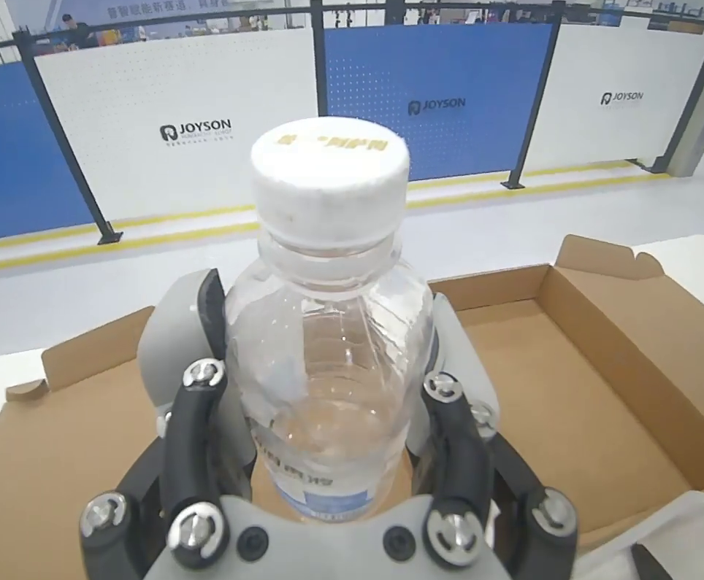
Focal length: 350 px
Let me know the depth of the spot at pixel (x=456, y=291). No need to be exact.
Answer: about 20 in
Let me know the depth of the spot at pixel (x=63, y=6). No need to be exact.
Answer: about 76 in
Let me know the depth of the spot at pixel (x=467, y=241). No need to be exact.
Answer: about 83 in
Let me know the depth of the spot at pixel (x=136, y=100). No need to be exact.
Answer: about 71 in
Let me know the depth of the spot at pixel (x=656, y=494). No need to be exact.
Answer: about 14 in
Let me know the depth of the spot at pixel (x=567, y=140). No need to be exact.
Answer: about 104 in
